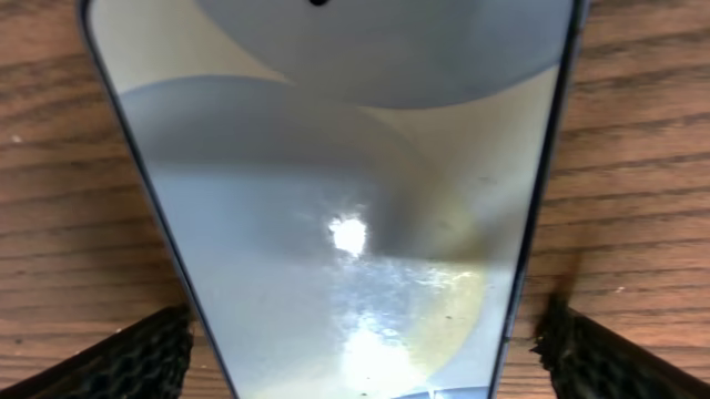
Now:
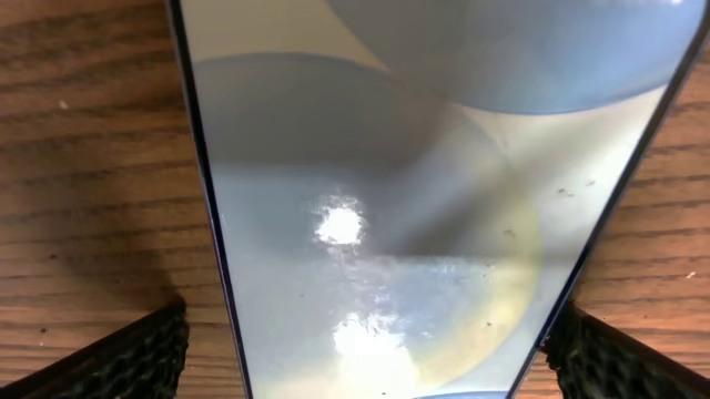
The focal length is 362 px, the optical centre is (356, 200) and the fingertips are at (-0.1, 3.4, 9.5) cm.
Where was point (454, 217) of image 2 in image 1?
[388, 213]
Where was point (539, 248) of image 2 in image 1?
[478, 239]
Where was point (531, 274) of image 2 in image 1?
[477, 264]
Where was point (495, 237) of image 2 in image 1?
[431, 230]
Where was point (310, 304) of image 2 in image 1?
[273, 306]
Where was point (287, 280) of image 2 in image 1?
[247, 283]
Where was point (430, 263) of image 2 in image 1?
[375, 259]
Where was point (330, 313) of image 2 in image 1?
[295, 314]
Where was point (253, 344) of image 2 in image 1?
[228, 349]
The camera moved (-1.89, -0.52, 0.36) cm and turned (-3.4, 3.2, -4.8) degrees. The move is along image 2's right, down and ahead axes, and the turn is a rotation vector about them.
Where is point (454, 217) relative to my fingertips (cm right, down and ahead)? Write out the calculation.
Same point in image 1: (388, 213)
Lens distortion: small
Without the rotation = (388, 213) rotated by (3.4, -3.2, 4.8) degrees = (367, 193)
Parallax in x = 367 - 454 = -87 px
Pixels from centre = 367 - 356 = 11 px
Depth = (focal length * move right - pixels from centre * move ahead) / parallax = (362 * (-1.89) - 11 * 0.36) / (-87) = (-684.18 - 3.96) / (-87) = -688.14 / (-87) = 7.9 cm
Right of the camera = (x - centre x) * depth / focal length = (454 - 356) * 7.9 / 362 = 2.1 cm
Down from the camera = (y - centre y) * depth / focal length = (217 - 200) * 7.9 / 362 = 0.4 cm
From the fingertips = (right, down, depth) - fingertips = (2.1, 0.4, 7.9) - (-0.1, 3.4, 9.5) = (2.2, -3.0, -1.6) cm
Between the fingers? no
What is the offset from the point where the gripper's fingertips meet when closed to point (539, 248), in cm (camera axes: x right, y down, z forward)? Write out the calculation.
Same point in image 1: (478, 239)
Lens distortion: small
Without the rotation = (478, 239) rotated by (3.4, -3.2, 4.8) degrees = (453, 226)
Parallax in x = 453 - 539 = -86 px
Pixels from centre = 453 - 356 = 97 px
Depth = (focal length * move right - pixels from centre * move ahead) / parallax = (362 * (-1.89) - 97 * 0.36) / (-86) = (-684.18 - 34.92) / (-86) = -719.1 / (-86) = 8.4 cm
Right of the camera = (x - centre x) * depth / focal length = (539 - 356) * 8.4 / 362 = 4.2 cm
Down from the camera = (y - centre y) * depth / focal length = (248 - 200) * 8.4 / 362 = 1.1 cm
From the fingertips = (right, down, depth) - fingertips = (4.2, 1.1, 8.4) - (-0.1, 3.4, 9.5) = (4.3, -2.3, -1.1) cm
Between the fingers? no
